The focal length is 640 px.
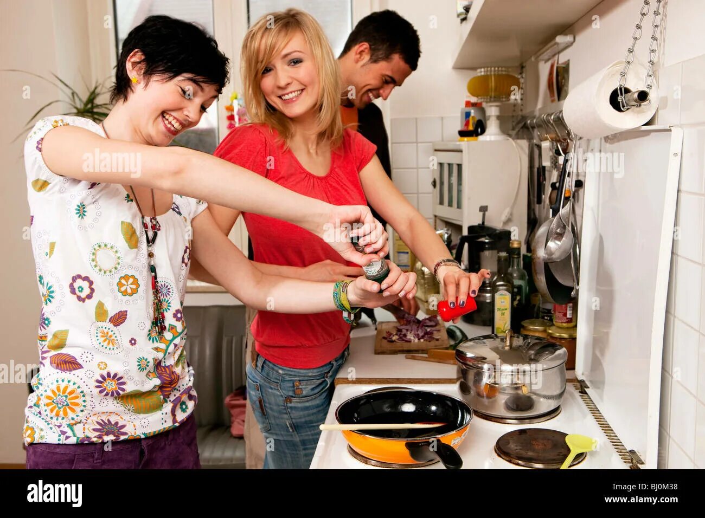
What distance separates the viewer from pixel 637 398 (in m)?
1.02

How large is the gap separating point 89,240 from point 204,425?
5.83ft

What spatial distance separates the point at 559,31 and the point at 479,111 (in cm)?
69

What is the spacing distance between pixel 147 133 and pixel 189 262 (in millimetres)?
249

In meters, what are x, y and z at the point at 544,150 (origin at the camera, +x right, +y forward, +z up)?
(0.57, 1.89, 0.32)

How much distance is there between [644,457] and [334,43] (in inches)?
98.2

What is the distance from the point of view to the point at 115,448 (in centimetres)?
99

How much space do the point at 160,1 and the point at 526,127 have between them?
185cm

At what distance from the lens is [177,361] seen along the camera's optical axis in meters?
1.08

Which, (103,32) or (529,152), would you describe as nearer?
(529,152)

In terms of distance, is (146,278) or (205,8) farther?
(205,8)

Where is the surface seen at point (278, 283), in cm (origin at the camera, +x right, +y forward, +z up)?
(-15, 128, -5)

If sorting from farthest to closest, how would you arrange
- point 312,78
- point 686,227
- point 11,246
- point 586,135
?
point 11,246
point 312,78
point 586,135
point 686,227

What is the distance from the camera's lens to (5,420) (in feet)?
9.24

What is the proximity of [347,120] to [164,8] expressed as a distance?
1.45 metres

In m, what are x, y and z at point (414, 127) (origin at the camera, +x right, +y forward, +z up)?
(0.27, 2.83, 0.58)

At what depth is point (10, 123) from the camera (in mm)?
2666

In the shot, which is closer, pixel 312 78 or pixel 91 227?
pixel 91 227

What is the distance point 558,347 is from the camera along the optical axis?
4.00 ft

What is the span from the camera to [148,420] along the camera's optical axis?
3.38ft

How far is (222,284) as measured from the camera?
128cm

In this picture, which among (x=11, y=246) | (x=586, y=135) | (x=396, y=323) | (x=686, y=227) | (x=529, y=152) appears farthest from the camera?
(x=11, y=246)

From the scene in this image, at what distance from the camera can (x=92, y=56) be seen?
9.82ft
